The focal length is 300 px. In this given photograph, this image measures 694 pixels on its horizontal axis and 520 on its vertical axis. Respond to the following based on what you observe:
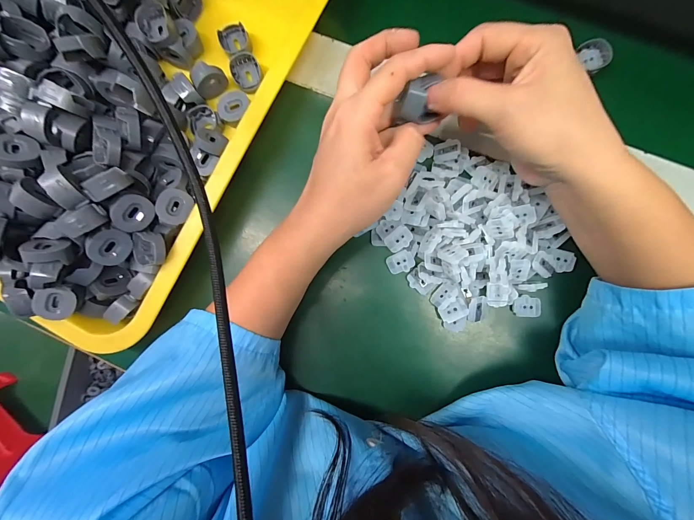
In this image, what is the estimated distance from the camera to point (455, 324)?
0.242 m

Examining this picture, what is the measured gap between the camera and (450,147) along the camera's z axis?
9.56 inches

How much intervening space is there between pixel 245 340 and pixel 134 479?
8.4 cm

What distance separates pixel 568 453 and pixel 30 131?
1.357 ft

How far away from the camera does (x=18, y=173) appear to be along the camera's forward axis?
0.207m

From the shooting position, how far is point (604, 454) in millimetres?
171

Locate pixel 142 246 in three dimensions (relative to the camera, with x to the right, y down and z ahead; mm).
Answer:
(-158, -11, 229)

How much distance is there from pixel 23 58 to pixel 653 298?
0.449 metres

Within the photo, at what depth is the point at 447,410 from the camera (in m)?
0.234

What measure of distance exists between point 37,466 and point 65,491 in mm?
27

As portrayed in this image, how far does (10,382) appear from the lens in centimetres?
105.9

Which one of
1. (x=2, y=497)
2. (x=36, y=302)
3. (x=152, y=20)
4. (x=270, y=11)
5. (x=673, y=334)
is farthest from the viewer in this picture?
(x=270, y=11)

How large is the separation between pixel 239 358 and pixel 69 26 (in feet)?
0.878

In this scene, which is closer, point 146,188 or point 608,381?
point 608,381

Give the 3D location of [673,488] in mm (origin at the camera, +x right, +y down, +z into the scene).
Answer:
(164, 114, 149)

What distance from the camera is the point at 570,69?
165 mm

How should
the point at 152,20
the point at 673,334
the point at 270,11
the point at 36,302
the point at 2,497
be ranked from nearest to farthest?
the point at 2,497, the point at 673,334, the point at 36,302, the point at 152,20, the point at 270,11

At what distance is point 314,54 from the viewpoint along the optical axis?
264mm

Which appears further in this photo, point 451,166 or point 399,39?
point 451,166

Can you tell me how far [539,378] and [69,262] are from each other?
36.2 centimetres

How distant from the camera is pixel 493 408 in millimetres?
219

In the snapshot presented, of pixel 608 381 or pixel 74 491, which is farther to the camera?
pixel 608 381

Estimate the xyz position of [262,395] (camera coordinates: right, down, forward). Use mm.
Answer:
(-64, 102, 224)
